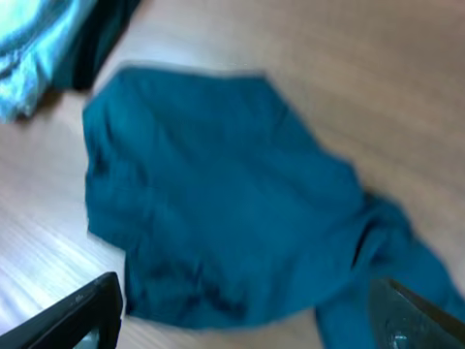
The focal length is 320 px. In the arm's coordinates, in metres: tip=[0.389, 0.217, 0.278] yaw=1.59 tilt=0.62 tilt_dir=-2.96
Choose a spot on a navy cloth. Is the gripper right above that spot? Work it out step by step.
Navy cloth: at (252, 232)
Spot straight below the gripper: (278, 247)
Offset right in the picture: about -0.029 m
Offset up in the picture: about 0.017 m
Picture right, in the arm's axes = (cos(yaw), sin(yaw)) = (cos(1.59), sin(1.59)) = (-0.019, 1.000)
Picture up, in the arm's axes = (-sin(yaw), cos(yaw)) = (-1.000, -0.019)
Move = offset right * picture right + offset up * picture up = -0.029 * (-0.019, 1.000) + 0.017 * (-1.000, -0.019) = (-0.016, -0.029) m
Goal = tip + move = (0.389, 0.217) + (-0.016, -0.029) = (0.373, 0.188) m
Length of the move = sqrt((-0.016)^2 + (-0.029)^2) = 0.033 m
Lined up (within 0.02 m)? 0.033 >= 0.02, so no
